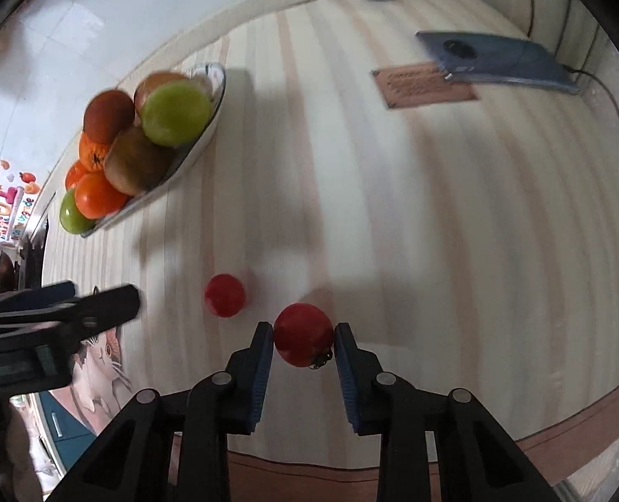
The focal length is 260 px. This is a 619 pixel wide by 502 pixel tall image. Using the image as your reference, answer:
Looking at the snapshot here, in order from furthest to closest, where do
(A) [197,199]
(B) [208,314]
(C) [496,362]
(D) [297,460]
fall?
1. (A) [197,199]
2. (B) [208,314]
3. (D) [297,460]
4. (C) [496,362]

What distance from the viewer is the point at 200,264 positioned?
17.7 centimetres

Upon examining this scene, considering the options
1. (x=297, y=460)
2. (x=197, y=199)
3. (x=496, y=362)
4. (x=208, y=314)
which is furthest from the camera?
(x=197, y=199)

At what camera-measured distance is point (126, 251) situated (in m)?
0.217

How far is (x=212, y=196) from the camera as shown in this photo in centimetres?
18.6

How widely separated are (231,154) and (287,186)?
0.208 ft

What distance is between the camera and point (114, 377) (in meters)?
0.199

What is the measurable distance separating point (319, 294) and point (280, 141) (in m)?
0.113

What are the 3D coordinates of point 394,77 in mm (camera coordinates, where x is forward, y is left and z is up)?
(156, -66, 134)

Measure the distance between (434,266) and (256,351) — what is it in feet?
0.325

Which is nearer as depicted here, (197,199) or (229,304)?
(229,304)

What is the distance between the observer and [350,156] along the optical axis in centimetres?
15.5

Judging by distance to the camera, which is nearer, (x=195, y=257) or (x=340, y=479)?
(x=340, y=479)

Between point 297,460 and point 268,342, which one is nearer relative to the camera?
point 268,342

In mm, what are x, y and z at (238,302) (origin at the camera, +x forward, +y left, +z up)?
(145, 42, -30)

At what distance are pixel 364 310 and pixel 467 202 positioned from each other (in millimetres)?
86

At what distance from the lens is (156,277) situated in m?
0.193

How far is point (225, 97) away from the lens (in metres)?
0.210

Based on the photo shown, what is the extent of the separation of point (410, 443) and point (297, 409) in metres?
0.106

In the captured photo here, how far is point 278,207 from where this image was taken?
164 millimetres

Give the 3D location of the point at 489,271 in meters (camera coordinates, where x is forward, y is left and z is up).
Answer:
(0.115, -0.099, -0.010)

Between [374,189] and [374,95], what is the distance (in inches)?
3.11

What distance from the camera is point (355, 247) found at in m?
0.143
